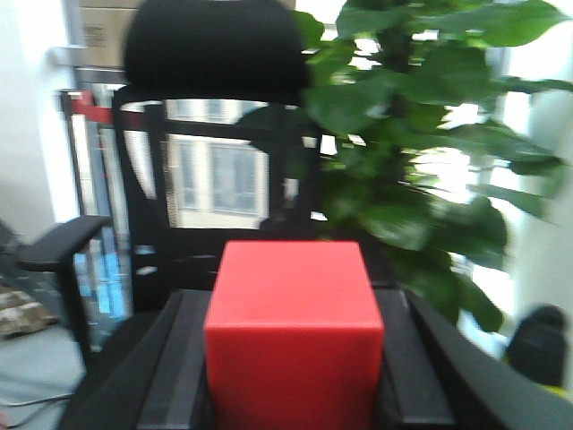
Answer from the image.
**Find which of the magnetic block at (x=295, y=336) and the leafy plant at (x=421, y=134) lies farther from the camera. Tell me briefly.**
the leafy plant

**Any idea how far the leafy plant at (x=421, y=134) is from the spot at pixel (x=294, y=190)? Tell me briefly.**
Close to 298 mm.

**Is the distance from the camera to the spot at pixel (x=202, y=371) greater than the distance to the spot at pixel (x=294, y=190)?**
no

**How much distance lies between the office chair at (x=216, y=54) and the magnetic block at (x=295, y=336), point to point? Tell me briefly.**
Roughly 913 mm.

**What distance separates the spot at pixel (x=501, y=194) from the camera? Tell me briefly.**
Close to 958 mm.

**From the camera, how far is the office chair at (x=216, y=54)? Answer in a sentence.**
It's roughly 918 mm from the lens.

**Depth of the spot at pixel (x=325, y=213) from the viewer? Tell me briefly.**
1024 mm from the camera.

